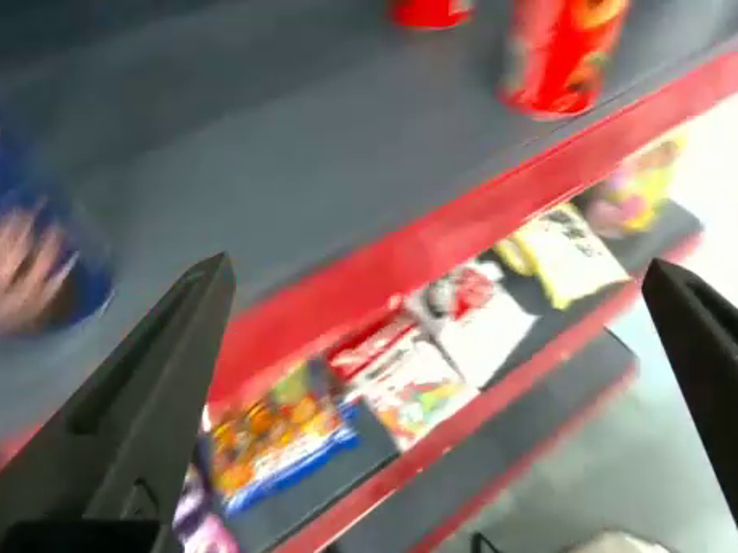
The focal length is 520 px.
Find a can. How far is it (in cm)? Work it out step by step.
Location: (561, 40)
Edge pixels: (508, 42), (606, 65)
Size in pixels = √((606 − 508)² + (65 − 42)²) = 101 px
Physical size ≈ 6.5 cm
Depth = focal length × physical size / size in pixels = 520 × 6.5 / 101 = 33.5 cm
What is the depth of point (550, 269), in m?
0.772
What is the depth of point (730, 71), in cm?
40.1
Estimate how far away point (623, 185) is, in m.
0.764
